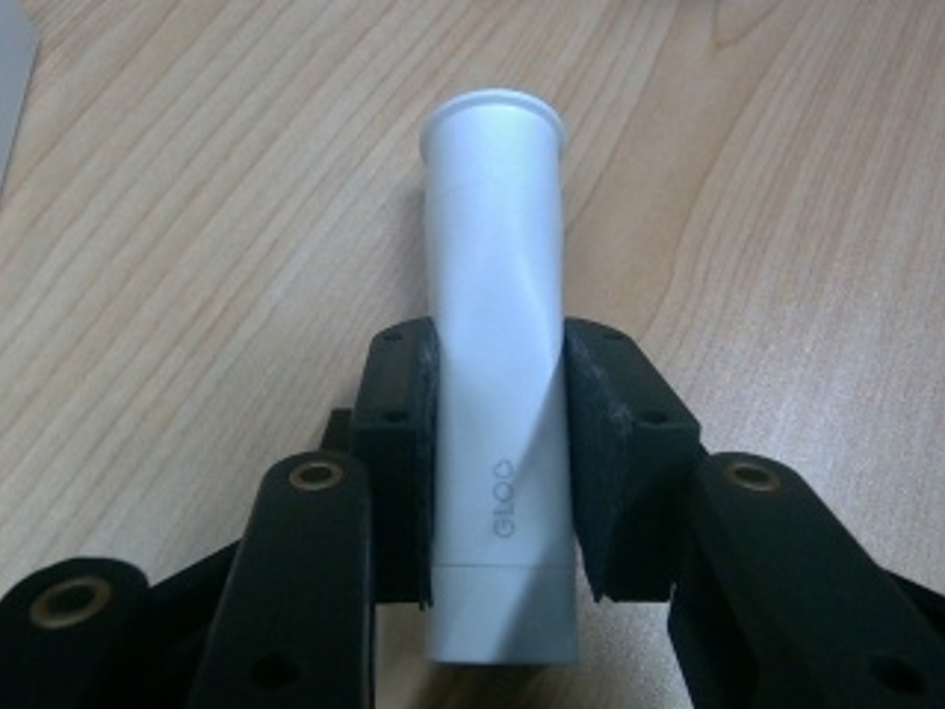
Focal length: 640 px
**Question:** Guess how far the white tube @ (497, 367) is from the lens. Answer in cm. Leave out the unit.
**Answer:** 8.3

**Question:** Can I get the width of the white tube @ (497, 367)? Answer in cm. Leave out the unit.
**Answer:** 1.6

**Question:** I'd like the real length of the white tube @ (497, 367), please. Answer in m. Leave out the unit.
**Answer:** 0.075

